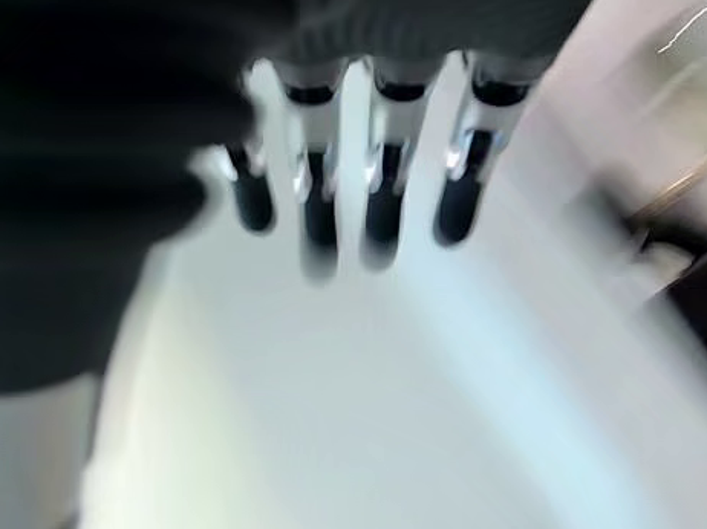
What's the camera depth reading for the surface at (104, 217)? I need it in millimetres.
60mm.
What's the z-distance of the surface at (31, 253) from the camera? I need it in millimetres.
59mm.
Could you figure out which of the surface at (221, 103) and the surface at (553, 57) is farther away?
The surface at (553, 57).
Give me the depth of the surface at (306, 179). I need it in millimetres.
165mm.
